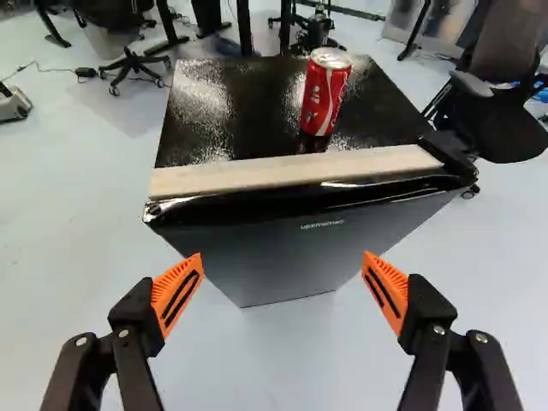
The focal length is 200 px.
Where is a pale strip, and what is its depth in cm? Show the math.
Location: (292, 174)
Edge pixels: (150, 184), (432, 157)
Apparent size = √((432 − 150)² + (184 − 157)²) = 283 px
True size ≈ 41.8 cm
Depth = focal length × true size / apparent size = 200 × 41.8 / 283 = 29.5 cm
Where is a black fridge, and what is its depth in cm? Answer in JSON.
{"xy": [274, 247], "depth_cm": 37.0}
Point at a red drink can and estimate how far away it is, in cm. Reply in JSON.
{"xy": [326, 92], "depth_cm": 27.2}
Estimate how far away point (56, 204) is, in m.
1.161
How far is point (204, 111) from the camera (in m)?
0.354
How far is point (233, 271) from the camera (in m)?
0.445
